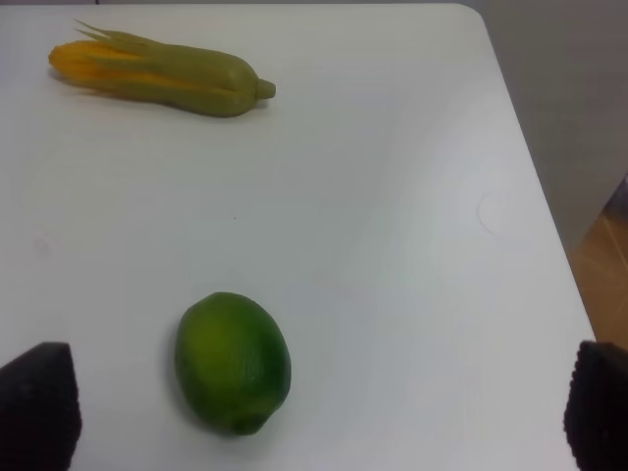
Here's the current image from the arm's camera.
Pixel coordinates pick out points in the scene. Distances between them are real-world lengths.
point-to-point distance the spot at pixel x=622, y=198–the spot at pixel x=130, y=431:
1.347 m
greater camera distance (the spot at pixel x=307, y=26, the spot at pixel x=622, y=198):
the spot at pixel x=622, y=198
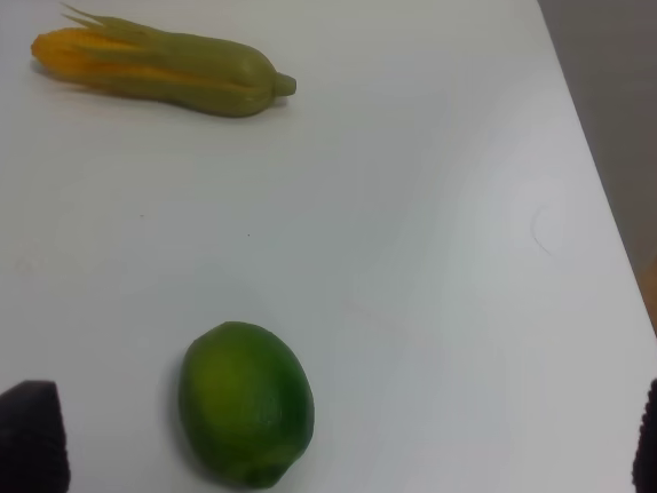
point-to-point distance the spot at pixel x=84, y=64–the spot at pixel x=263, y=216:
0.170 m
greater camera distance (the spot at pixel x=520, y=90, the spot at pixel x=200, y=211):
the spot at pixel x=520, y=90
